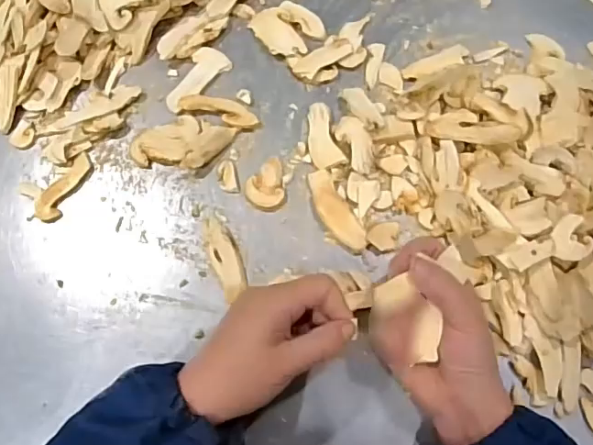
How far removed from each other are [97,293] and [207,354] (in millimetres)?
164

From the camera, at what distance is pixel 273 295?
349mm

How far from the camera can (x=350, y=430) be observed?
405 mm

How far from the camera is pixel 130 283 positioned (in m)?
0.450

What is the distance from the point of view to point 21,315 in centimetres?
45.2

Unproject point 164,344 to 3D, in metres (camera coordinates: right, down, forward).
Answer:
(-0.106, 0.097, 0.436)

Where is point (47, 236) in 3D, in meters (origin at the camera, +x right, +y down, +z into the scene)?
(-0.219, 0.009, 0.467)

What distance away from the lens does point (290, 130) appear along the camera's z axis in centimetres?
47.4

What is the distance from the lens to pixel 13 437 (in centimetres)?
42.1

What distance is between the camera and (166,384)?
0.332 metres

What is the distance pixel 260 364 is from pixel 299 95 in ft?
0.817

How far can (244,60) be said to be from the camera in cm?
49.2

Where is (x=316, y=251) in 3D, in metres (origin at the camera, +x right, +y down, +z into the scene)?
(0.016, 0.023, 0.445)

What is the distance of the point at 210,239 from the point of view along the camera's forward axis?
44.7cm
